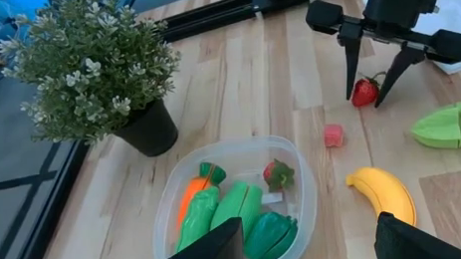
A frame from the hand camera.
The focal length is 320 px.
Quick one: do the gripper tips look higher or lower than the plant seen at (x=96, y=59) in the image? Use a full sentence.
In the image, the gripper tips appear lower than the plant seen at (x=96, y=59).
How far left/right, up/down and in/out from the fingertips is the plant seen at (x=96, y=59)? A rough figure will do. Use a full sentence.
It's 21 cm to the left, 5 cm up and 27 cm forward.
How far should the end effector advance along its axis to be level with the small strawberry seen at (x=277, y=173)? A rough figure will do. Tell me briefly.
24 cm in the pointing direction.
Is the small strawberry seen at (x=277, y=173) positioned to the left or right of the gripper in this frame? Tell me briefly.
From what I can see, left.
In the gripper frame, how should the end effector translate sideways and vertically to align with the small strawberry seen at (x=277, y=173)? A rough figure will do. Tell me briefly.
You'd move 1 cm to the left and 7 cm down.
